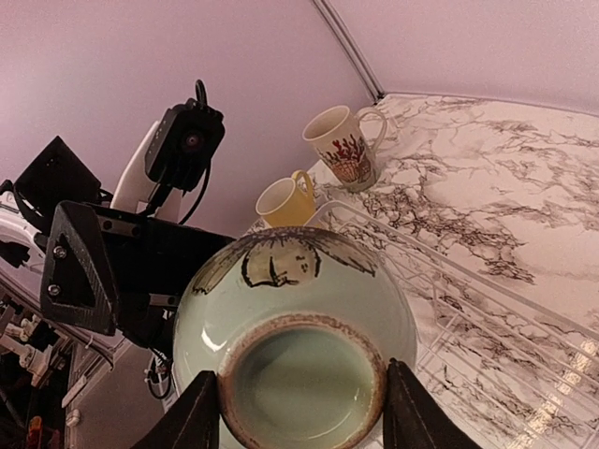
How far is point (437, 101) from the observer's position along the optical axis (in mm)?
618

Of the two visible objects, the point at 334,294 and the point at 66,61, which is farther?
the point at 66,61

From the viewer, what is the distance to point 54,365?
97.9 cm

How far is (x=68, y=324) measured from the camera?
0.410 ft

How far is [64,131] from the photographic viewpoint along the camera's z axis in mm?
539

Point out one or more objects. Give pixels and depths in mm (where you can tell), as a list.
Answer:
- cream mug (344, 145): 505 mm
- yellow cup (285, 199)

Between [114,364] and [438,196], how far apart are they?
2.693 feet

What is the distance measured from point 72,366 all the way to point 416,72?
1348 mm

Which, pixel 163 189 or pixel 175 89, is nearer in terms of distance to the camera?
pixel 163 189

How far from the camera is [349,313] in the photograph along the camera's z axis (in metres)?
0.098

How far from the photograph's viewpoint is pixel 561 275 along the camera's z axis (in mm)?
264

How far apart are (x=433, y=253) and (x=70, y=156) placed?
41.3 centimetres

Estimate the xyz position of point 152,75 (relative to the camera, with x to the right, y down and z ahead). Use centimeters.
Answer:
(-29.6, -31.0, 59.0)

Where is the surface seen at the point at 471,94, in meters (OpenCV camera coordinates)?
(0.372, -0.266, 0.564)

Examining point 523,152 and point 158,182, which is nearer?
point 158,182

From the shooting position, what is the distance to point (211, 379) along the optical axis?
88 mm

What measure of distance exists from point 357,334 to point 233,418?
4.7 cm

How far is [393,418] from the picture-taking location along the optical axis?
7.2 centimetres
